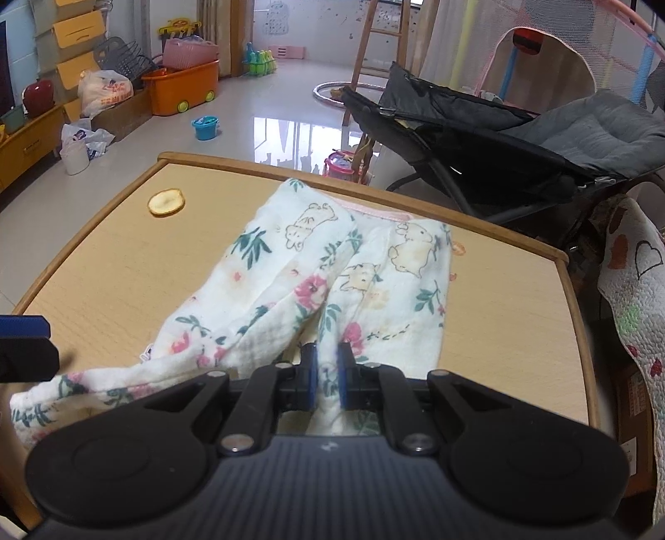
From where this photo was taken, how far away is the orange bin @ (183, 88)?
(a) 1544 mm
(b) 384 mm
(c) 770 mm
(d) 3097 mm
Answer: a
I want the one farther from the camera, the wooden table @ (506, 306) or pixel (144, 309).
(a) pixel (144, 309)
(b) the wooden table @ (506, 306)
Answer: b
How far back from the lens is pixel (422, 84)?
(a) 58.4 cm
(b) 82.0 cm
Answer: b
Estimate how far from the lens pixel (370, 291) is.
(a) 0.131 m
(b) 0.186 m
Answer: b
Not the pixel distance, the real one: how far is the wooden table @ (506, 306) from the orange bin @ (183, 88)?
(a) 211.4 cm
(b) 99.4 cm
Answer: a
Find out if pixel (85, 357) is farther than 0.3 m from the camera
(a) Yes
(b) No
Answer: b
